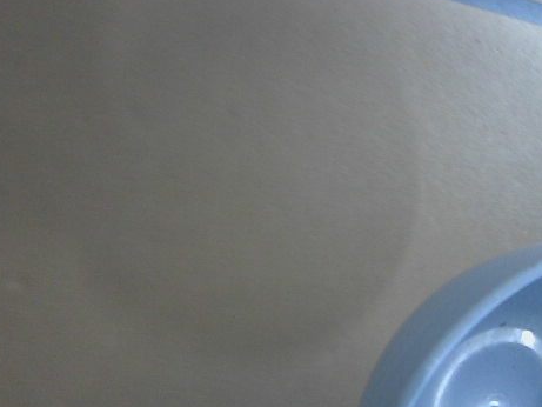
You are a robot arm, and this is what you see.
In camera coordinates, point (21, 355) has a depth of 196 millimetres.
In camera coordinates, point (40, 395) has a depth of 201 millimetres.
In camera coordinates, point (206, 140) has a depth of 201 millimetres.
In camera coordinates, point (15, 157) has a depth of 182 millimetres.
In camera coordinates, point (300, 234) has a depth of 222 millimetres.
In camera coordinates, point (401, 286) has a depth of 244 millimetres.
